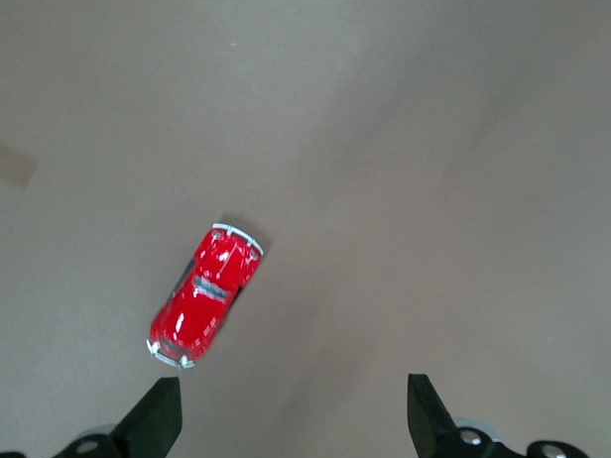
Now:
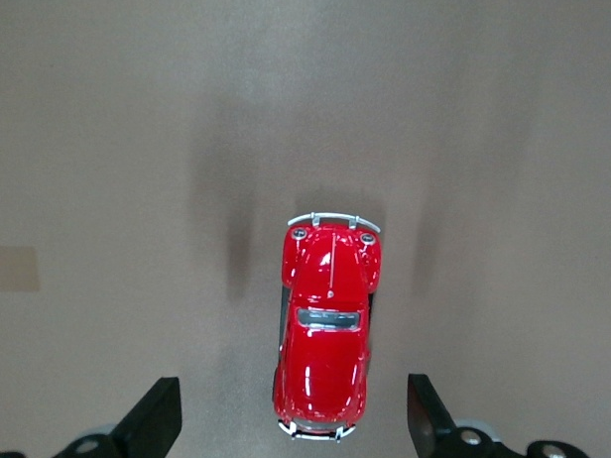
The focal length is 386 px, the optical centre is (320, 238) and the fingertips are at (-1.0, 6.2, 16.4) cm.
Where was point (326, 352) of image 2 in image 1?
[199, 308]
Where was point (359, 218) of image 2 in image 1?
[254, 241]
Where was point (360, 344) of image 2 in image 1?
[220, 312]
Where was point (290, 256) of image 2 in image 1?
[205, 244]
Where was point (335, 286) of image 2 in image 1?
[223, 273]
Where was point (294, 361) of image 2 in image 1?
[178, 306]
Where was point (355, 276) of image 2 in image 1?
[237, 273]
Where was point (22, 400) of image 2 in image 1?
out of view
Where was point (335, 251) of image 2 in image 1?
[232, 254]
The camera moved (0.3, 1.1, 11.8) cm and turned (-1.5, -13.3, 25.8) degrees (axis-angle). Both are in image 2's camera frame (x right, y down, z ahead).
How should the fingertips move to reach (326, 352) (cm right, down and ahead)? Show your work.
Match in image 1: (199, 308)
Lens distortion: small
Corrected for the turn = (199, 308) rotated by (1.5, 13.3, -25.8) degrees = (328, 320)
Shift in y = 320 - 352 = -32 px
Pixels from centre = 320 - 238 = 82 px
Depth = (focal length * move down - pixels from centre * move ahead) / shift = (386 * 1.1 - 82 * 11.8) / (-32) = (424.6 - 967.6) / (-32) = -543 / (-32) = 17.0 cm
Right of the camera = (x - centre x) * depth / focal length = (326 - 320) * 17.0 / 386 = 0.3 cm
Down from the camera = (y - centre y) * depth / focal length = (352 - 238) * 17.0 / 386 = 5.0 cm
Offset = (right, down, depth) - fingertips = (0.3, 5.0, 17.0) - (-1.0, 6.2, 16.4) = (1.3, -1.2, 0.6) cm
Would closing now pinch that exact spot? maybe
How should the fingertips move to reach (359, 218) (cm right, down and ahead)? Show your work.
Match in image 1: (254, 241)
Lens distortion: small
Corrected for the turn = (254, 241) rotated by (1.5, 13.3, -25.8) degrees = (347, 240)
Shift in y = 240 - 218 = 22 px
Pixels from centre = 240 - 238 = 2 px
Depth = (focal length * move down - pixels from centre * move ahead) / shift = (386 * 1.1 - 2 * 11.8) / 22 = (424.6 - 23.6) / 22 = 401 / 22 = 18.2 cm
Right of the camera = (x - centre x) * depth / focal length = (359 - 320) * 18.2 / 386 = 1.8 cm
Down from the camera = (y - centre y) * depth / focal length = (218 - 238) * 18.2 / 386 = -0.9 cm
Offset = (right, down, depth) - fingertips = (1.8, -0.9, 18.2) - (-1.0, 6.2, 16.4) = (2.8, -7.1, 1.8) cm
Would closing now pinch that exact spot? no
